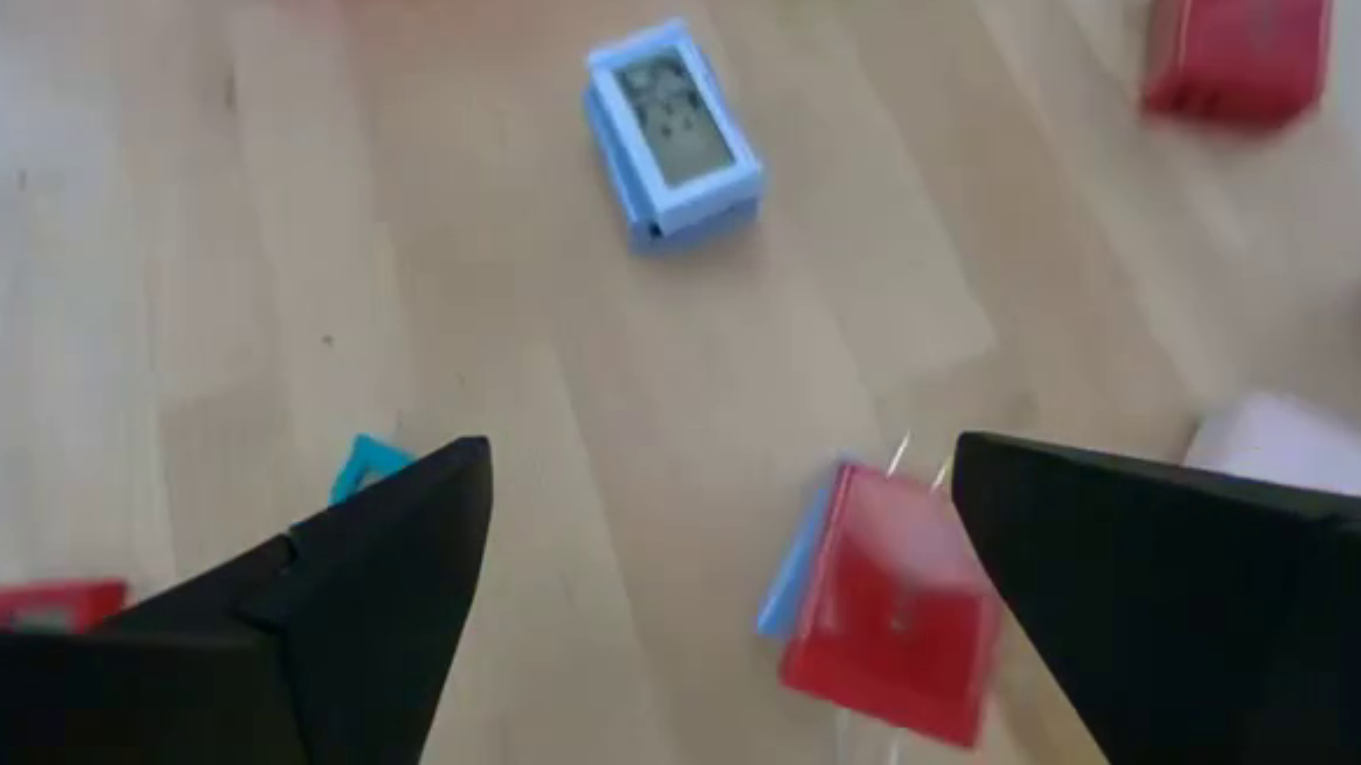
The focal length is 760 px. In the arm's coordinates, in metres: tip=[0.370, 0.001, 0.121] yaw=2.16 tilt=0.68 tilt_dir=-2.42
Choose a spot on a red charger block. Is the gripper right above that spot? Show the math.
Red charger block: pixel (1238, 31)
Where the gripper would land: (744, 535)
Error right in the image ≈ 0.164 m
Error up in the image ≈ 0.156 m
Image right, in the arm's axes = (cos(yaw), sin(yaw)) = (cos(2.16), sin(2.16)) = (-0.556, 0.831)
Image up, in the arm's axes = (-sin(yaw), cos(yaw)) = (-0.831, -0.556)
Move = error right × image right + error up × image up = 0.164 × (-0.556, 0.831) + 0.156 × (-0.831, -0.556) = (-0.221, 0.050) m
Target = tip + move = (0.370, 0.001) + (-0.221, 0.050) = (0.149, 0.051) m
Distance to move = √((-0.221)² + 0.050²) = 0.227 m
Lined up (within 0.02 m)? 0.227 ≥ 0.02, so no
